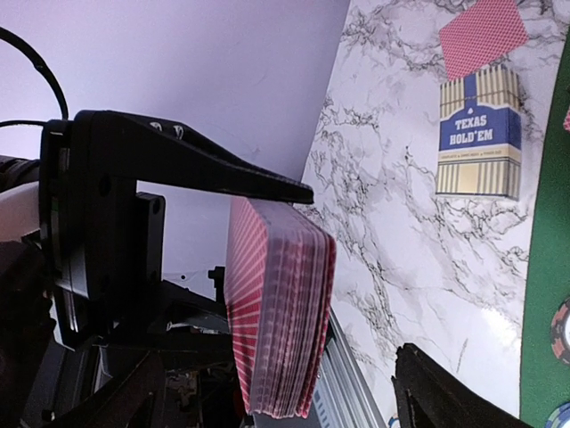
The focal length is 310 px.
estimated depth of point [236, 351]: 4.3 inches
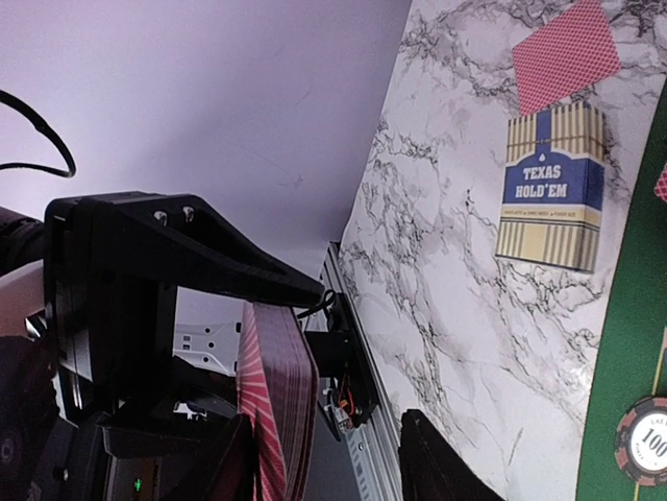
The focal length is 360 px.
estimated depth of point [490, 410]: 8.3 inches
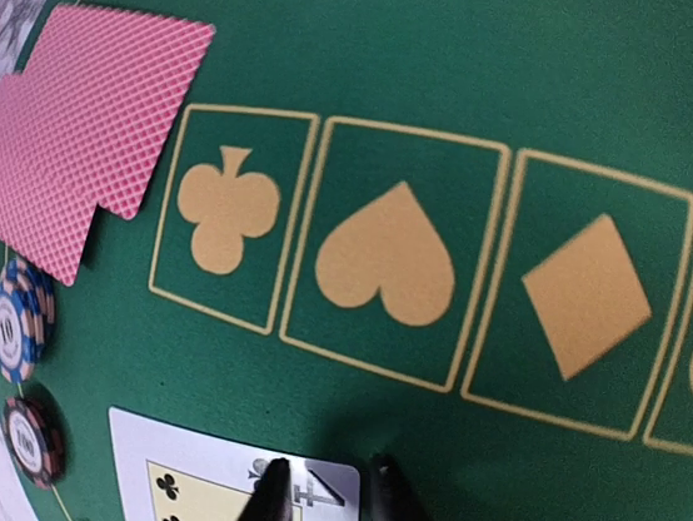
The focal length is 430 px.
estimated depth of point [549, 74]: 3.3 inches
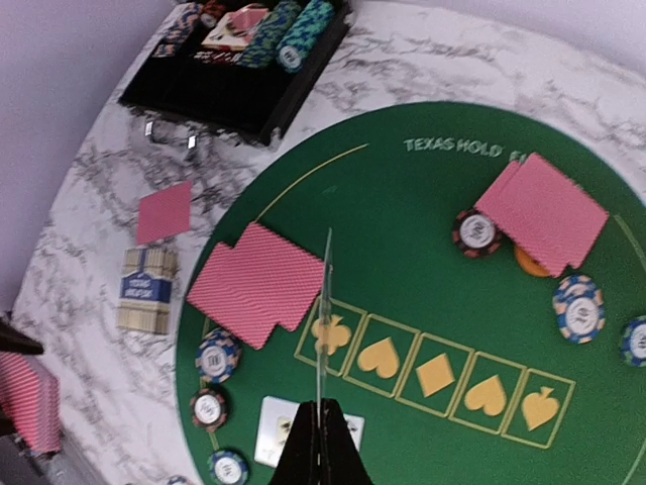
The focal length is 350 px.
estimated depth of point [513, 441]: 8.0 inches
